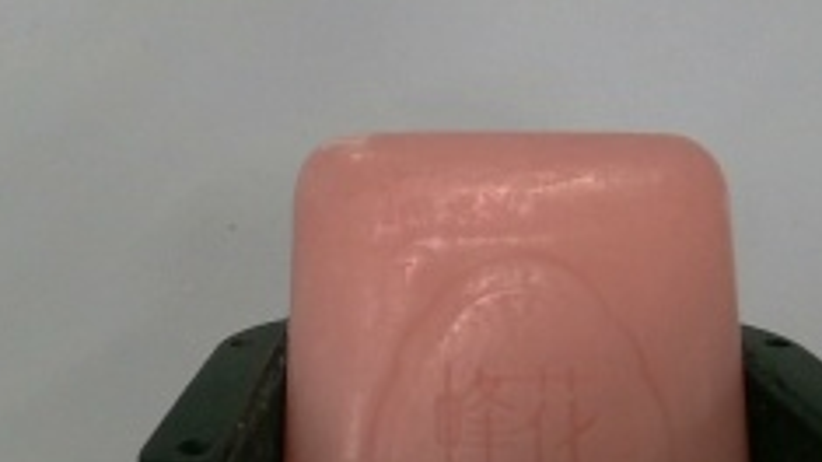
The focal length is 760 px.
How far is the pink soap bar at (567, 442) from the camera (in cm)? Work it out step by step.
Actual size ≈ 5.0 cm
Edge pixels: (288, 442), (743, 442)
Size in pixels = 743 - 288 = 455 px
Depth = focal length * actual size / size in pixels = 760 * 5.0 / 455 = 8.4 cm
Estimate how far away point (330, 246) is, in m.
0.083
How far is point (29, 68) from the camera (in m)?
0.148
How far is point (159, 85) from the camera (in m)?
0.148
